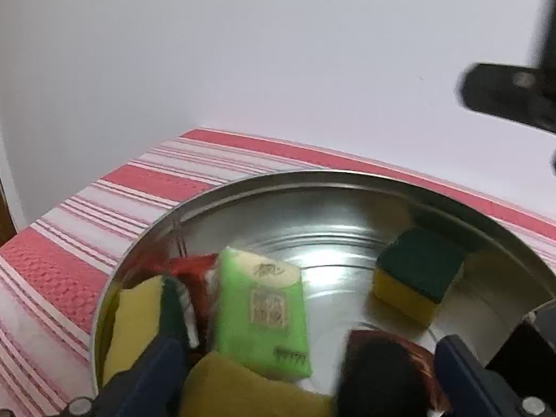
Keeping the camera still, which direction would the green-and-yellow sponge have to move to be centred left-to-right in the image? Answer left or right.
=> left
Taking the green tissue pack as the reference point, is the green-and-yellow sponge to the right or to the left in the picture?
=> right
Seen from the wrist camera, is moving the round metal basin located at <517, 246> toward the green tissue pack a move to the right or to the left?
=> left
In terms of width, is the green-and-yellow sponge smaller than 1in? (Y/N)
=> N
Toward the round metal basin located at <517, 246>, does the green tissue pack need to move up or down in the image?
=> up
